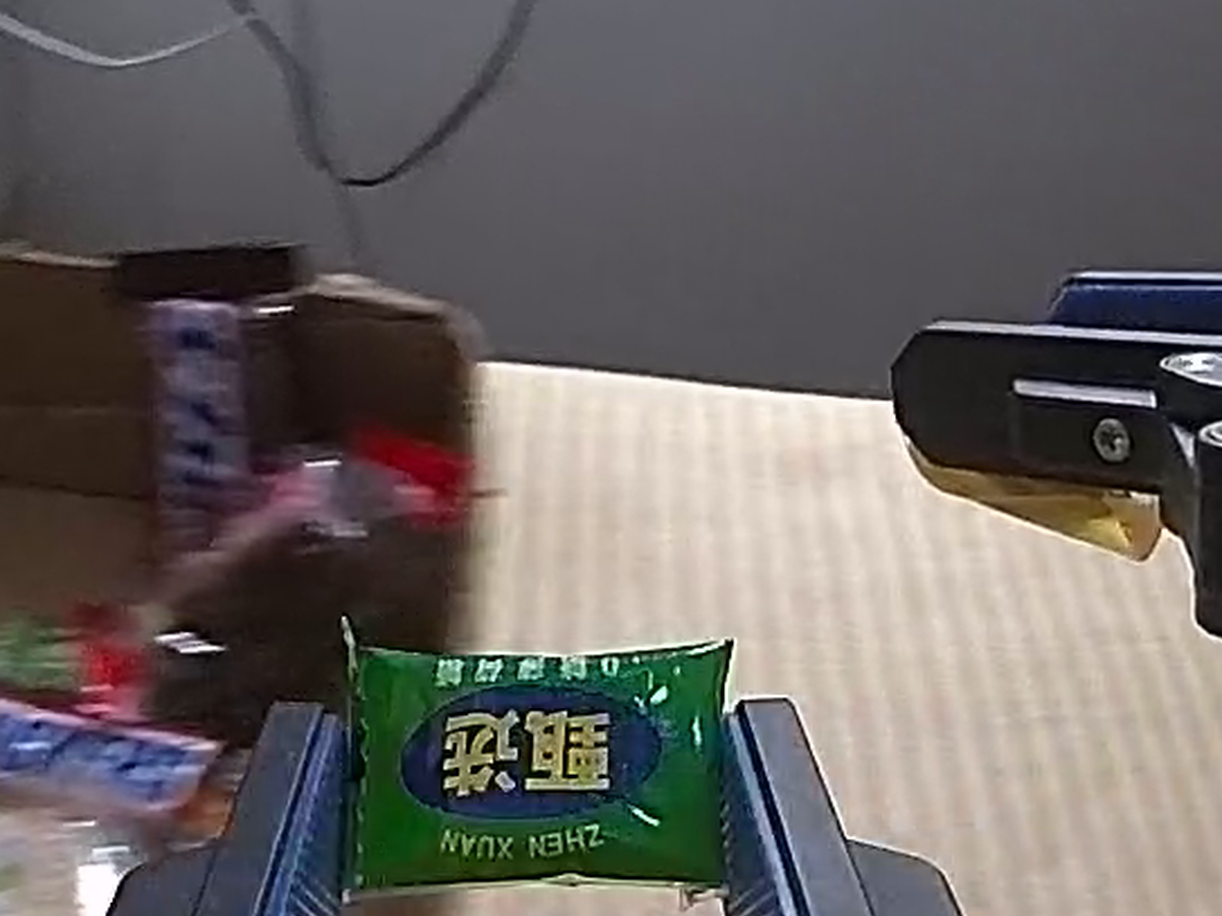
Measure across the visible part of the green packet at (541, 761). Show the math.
Physical size ≈ 2.1 cm
Endpoints: (541, 655), (543, 884)
Size in pixels = √((543 − 541)² + (884 − 655)²) = 229 px
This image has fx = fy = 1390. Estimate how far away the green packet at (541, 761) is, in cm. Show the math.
Distance = focal length × physical size / size in pixels = 1390 × 2.1 / 229 = 12.7 cm
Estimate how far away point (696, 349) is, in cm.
76.5
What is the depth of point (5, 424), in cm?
31.6
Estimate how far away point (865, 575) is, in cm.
33.0
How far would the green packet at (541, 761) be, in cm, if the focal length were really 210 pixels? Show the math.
Distance = focal length × physical size / size in pixels = 210 × 2.1 / 229 = 1.9 cm
